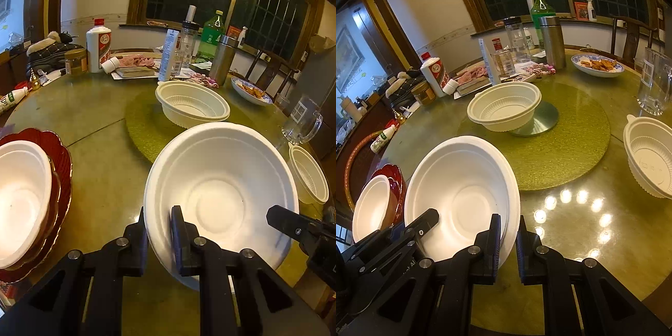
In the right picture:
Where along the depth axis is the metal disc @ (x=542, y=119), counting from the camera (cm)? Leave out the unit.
30.6
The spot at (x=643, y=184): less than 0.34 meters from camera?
Yes
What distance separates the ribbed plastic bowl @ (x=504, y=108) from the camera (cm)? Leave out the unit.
34.9
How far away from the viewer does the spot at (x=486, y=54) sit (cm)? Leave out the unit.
34.8
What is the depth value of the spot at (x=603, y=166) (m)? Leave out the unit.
0.240
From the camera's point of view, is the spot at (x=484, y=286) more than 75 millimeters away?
Yes
